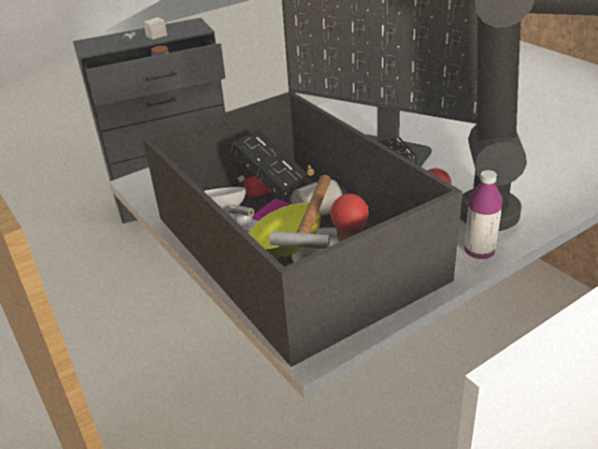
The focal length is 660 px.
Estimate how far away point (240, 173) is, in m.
1.680
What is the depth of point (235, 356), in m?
2.425
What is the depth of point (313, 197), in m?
1.385
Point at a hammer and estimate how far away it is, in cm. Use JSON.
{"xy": [306, 224], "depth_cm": 127.7}
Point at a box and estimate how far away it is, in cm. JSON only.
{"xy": [268, 164], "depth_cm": 151.7}
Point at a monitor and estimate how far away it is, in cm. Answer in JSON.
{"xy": [386, 57], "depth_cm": 164.0}
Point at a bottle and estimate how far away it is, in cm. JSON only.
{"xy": [483, 218], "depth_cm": 135.9}
